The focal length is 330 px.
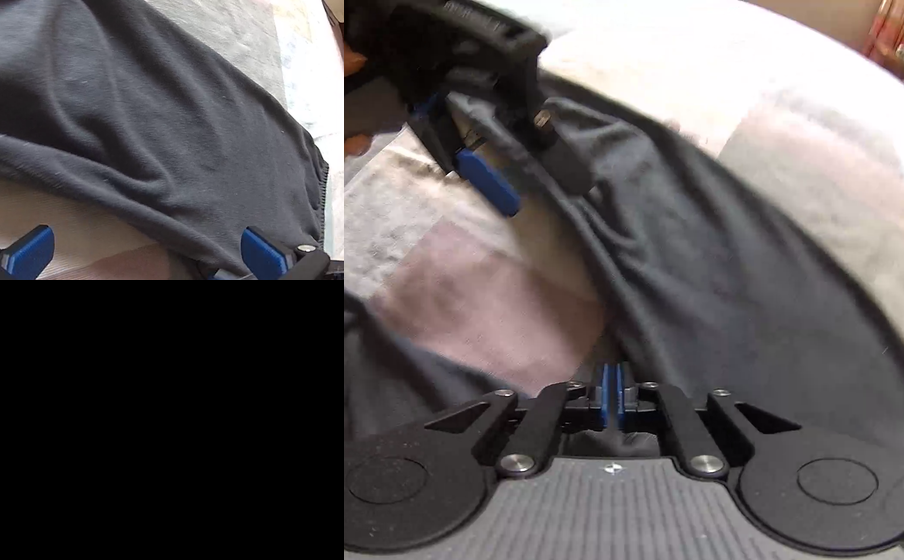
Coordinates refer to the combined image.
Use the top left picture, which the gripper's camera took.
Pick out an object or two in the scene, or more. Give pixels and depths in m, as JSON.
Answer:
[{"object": "dark garment", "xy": [47, 67], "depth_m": 0.159}]

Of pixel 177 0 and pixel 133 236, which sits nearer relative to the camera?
pixel 133 236

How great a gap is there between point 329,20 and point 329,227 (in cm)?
48.3

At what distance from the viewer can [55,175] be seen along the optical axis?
0.16 metres

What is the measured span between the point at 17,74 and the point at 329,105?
1.877ft

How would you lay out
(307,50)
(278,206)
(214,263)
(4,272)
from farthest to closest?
(307,50), (278,206), (214,263), (4,272)

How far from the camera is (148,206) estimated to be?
209mm

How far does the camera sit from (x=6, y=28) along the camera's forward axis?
0.486 ft

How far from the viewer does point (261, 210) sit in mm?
325

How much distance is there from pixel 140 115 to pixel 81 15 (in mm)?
77

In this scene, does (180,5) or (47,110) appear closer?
(47,110)

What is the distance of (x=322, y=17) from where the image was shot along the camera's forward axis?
638 mm

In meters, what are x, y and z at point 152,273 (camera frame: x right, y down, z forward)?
(-0.013, 0.093, 0.216)

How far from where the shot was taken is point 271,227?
0.34m

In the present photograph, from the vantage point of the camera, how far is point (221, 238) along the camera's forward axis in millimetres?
269

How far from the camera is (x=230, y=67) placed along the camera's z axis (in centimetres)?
30.2

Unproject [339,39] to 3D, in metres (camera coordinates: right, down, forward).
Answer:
(0.430, -0.258, 0.734)

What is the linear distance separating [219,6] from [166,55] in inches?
4.59
